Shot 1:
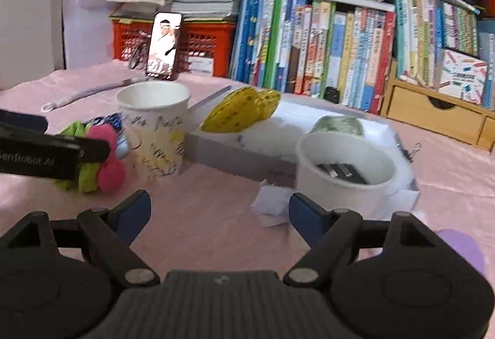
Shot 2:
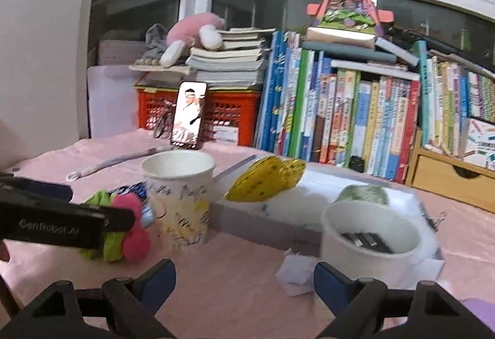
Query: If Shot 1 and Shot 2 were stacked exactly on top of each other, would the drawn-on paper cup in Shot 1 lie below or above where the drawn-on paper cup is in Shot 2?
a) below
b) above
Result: b
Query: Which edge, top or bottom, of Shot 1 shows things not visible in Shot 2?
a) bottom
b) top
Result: a
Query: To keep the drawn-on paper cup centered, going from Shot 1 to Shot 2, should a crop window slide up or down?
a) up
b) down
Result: b
